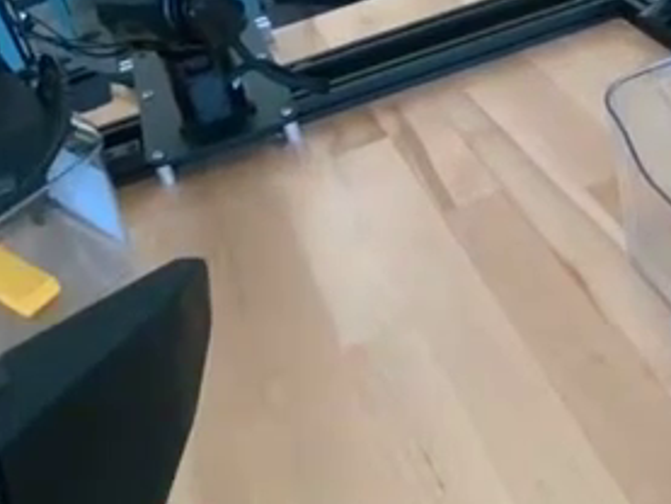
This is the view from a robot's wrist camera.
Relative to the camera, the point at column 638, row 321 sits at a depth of 43 centimeters.
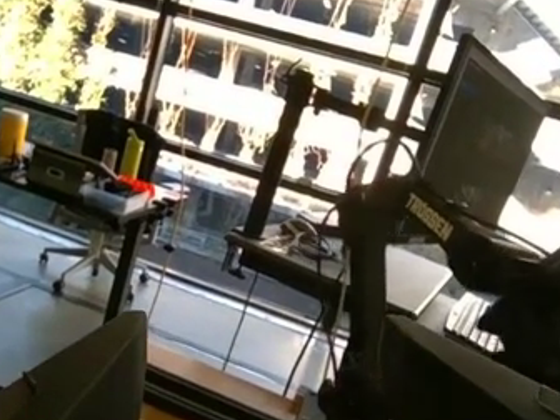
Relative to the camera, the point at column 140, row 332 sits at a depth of 9 centimeters.
